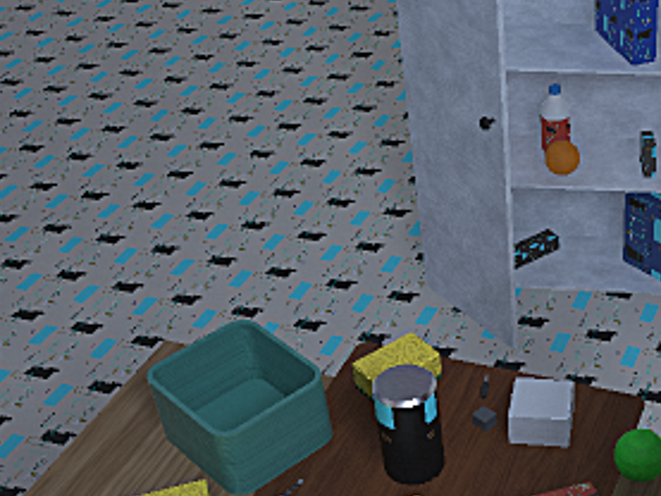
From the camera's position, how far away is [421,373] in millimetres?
1169

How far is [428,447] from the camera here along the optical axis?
117.5cm

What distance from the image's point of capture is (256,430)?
1.201 metres

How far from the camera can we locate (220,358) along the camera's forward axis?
1.342m

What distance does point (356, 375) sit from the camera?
1330mm

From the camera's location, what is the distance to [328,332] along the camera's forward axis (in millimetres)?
2772

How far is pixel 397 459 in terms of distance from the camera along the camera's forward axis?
1183 millimetres

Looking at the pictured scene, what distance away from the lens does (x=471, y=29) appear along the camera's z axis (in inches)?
88.83

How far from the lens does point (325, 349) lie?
8.929 ft
